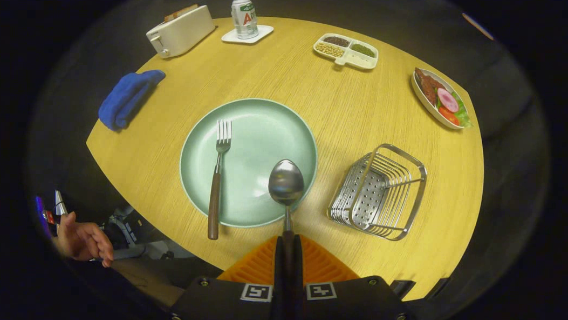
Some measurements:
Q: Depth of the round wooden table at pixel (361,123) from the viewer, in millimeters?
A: 283 millimeters.
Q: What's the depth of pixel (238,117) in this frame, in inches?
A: Roughly 10.9 inches.
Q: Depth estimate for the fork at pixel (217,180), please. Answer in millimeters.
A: Somewhere near 231 millimeters.
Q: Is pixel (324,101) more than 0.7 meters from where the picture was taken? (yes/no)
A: no
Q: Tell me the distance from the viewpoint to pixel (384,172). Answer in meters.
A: 0.244 meters, roughly.
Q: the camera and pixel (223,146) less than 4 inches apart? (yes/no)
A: no
